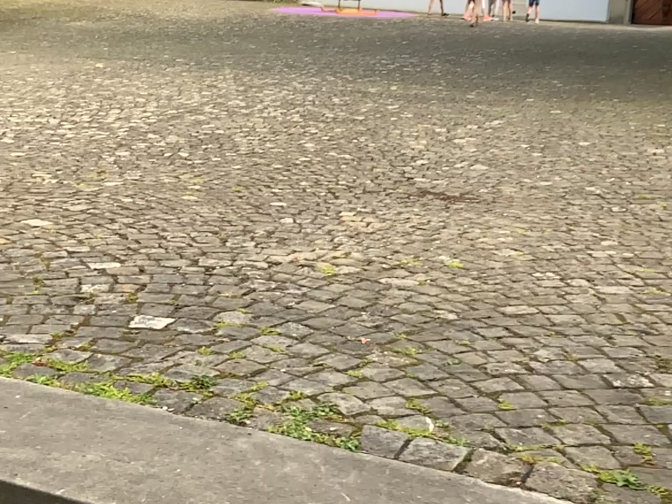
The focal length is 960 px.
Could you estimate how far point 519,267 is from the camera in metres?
3.20

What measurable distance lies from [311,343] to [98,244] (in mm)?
1290

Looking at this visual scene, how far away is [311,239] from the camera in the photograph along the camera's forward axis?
3525 mm

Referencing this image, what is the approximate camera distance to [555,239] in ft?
12.0

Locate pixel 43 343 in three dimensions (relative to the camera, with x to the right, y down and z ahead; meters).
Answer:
(-0.67, 0.21, 2.22)

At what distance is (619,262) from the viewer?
3.31 meters

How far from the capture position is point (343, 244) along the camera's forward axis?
3.46 meters

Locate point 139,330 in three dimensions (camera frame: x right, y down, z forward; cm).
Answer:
(-48, 19, 233)

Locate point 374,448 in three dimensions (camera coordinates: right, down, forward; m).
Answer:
(0.07, 0.35, 1.72)

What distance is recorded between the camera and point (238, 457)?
165 centimetres

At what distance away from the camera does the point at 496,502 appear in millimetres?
1489

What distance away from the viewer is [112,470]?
1570 mm

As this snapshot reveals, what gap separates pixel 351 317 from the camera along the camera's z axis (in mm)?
2524

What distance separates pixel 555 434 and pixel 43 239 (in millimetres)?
2106
